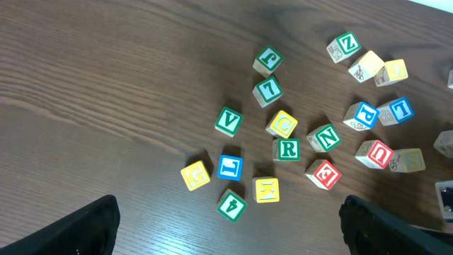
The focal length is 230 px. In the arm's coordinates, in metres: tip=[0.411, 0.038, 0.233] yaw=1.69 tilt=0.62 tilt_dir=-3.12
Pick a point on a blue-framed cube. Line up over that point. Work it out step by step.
Blue-framed cube: at (228, 172)
Where the gripper would land: (214, 177)
Error right in the picture ~ 0.018 m
Error up in the picture ~ 0.008 m
Picture right, in the arm's axes = (cos(yaw), sin(yaw)) = (cos(1.69), sin(1.69)) = (-0.119, 0.993)
Picture up, in the arm's axes = (-sin(yaw), cos(yaw)) = (-0.993, -0.119)
Move = error right * picture right + error up * picture up = 0.018 * (-0.119, 0.993) + 0.008 * (-0.993, -0.119) = (-0.010, 0.017) m
Goal = tip + move = (0.411, 0.038) + (-0.010, 0.017) = (0.401, 0.055) m
Length of the move = sqrt((-0.010)**2 + 0.017**2) = 0.01972 m
Lined up before the move (within 0.02 m)? 0.01972 < 0.02, so yes
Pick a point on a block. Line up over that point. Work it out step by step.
Block: at (323, 173)
Where the gripper would land: (214, 177)
Error right in the picture ~ 0.146 m
Error up in the picture ~ 0.008 m
Picture right, in the arm's axes = (cos(yaw), sin(yaw)) = (cos(1.69), sin(1.69)) = (-0.119, 0.993)
Picture up, in the arm's axes = (-sin(yaw), cos(yaw)) = (-0.993, -0.119)
Move = error right * picture right + error up * picture up = 0.146 * (-0.119, 0.993) + 0.008 * (-0.993, -0.119) = (-0.025, 0.144) m
Goal = tip + move = (0.411, 0.038) + (-0.025, 0.144) = (0.386, 0.182) m
Length of the move = sqrt((-0.025)**2 + 0.144**2) = 0.146 m
Lined up before the move (within 0.02 m)? 0.146 >= 0.02, so no
